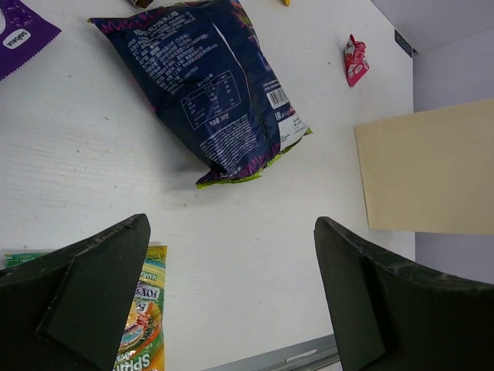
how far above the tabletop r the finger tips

18.9 centimeters

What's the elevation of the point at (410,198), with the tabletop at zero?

8.3 centimeters

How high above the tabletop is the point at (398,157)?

7.9 centimeters

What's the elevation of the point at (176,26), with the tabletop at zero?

5.5 centimeters

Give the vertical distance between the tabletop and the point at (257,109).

7.0 centimeters

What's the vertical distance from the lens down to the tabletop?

30.8 centimeters

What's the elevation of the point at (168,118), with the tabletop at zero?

2.5 centimeters

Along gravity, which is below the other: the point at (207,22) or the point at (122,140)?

The point at (122,140)

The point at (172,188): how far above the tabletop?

0.0 centimeters

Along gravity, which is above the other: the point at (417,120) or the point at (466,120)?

The point at (466,120)

